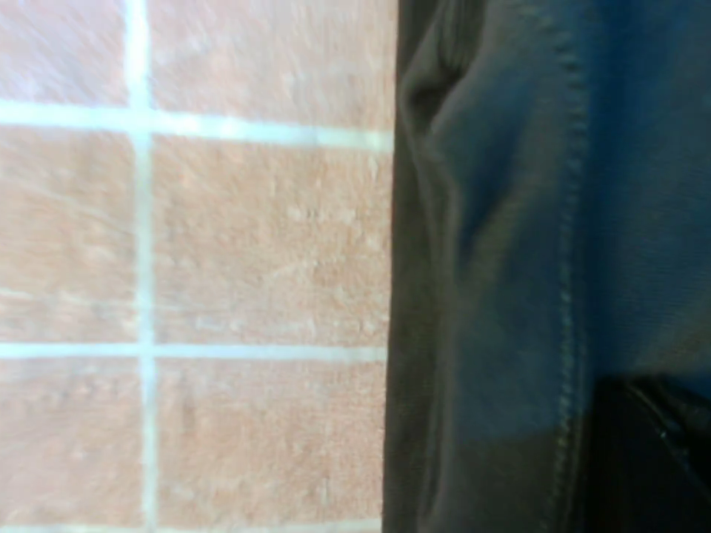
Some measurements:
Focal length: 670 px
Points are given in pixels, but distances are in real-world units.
| Euclidean distance the spot at pixel <610, 280> to the spot at pixel <374, 298> | 43mm |
| the spot at pixel <628, 307> distance from lens | 118mm |
| the spot at pixel <610, 280> camera range | 117mm |
| depth at the spot at pixel <42, 453> | 128mm |
| the spot at pixel <315, 156> or the spot at pixel <382, 497> farther away | the spot at pixel <382, 497> |
| estimated depth of the spot at pixel <379, 127> | 116mm |
